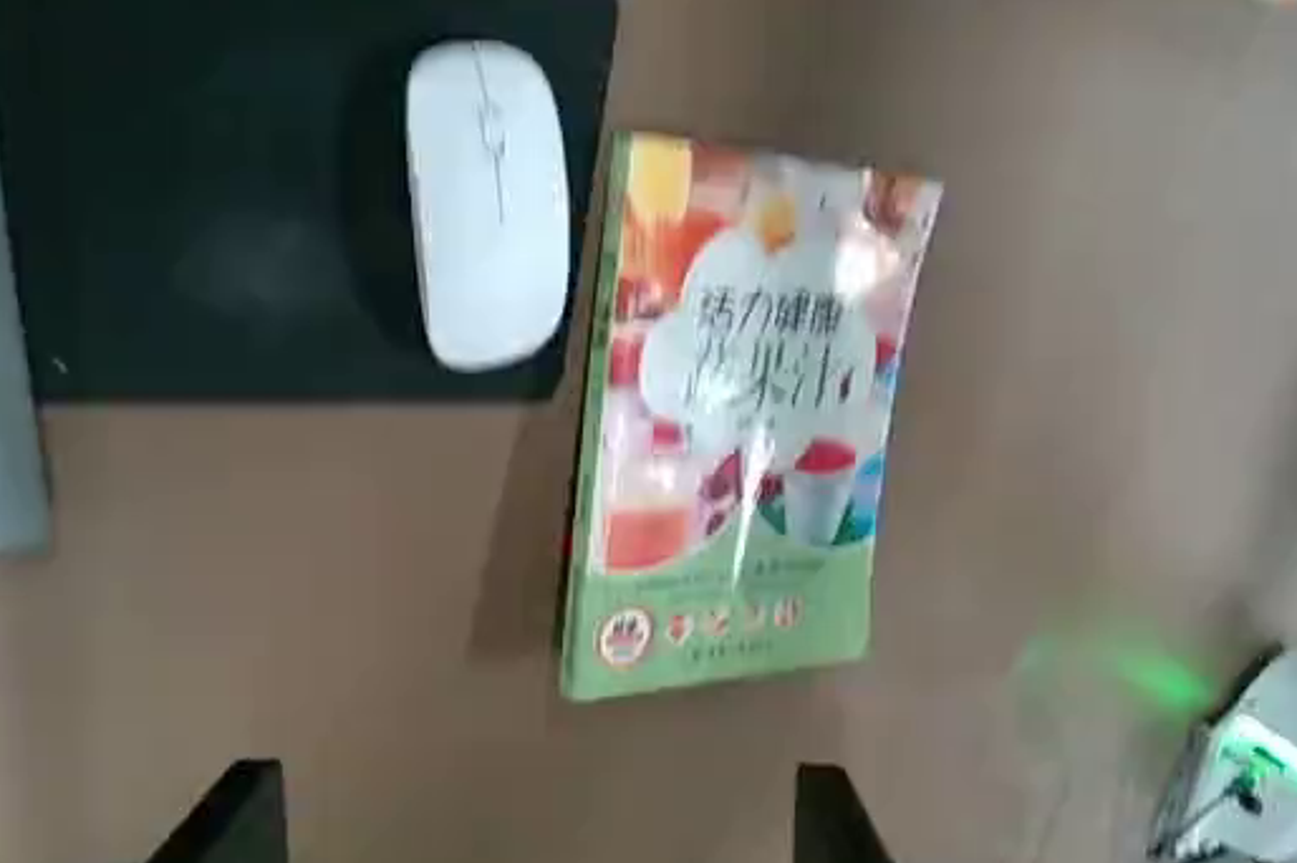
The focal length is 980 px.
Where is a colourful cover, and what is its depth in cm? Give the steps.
Position in the image: (758, 276)
Edges: (695, 683), (780, 157)
Apparent span = √((780 − 695)² + (683 − 157)²) = 533 px
True span ≈ 24.1 cm
Distance from the camera = focal length × true span / apparent span = 980 × 24.1 / 533 = 44.3 cm
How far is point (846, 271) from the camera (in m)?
0.45
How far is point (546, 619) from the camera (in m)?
0.45
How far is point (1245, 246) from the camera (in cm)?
64.4
